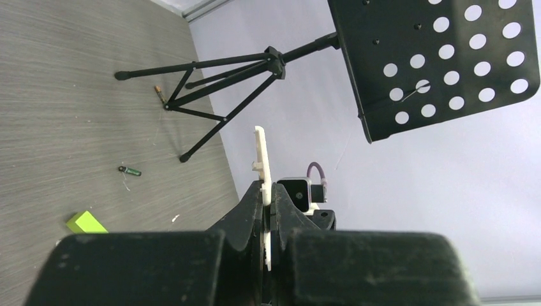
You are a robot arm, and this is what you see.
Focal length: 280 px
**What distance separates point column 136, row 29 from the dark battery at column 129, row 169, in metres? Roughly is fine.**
0.35 metres

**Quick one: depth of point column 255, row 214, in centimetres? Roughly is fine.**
10 centimetres

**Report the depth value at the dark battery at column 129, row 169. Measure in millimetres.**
520 millimetres

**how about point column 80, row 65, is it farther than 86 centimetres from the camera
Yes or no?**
No

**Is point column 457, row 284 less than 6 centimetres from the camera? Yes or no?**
Yes

